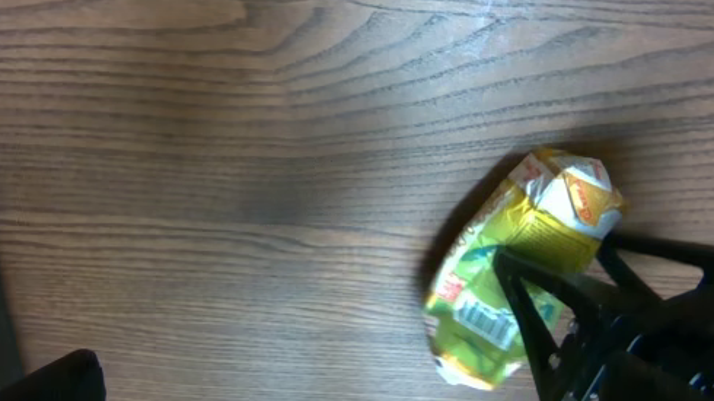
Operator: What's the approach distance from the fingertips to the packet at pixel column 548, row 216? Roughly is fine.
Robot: 0.14 meters.
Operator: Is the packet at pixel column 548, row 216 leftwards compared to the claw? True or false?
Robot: False.
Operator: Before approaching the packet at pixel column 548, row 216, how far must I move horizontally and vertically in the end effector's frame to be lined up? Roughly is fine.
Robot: 0.10 meters right, then 0.03 meters down.
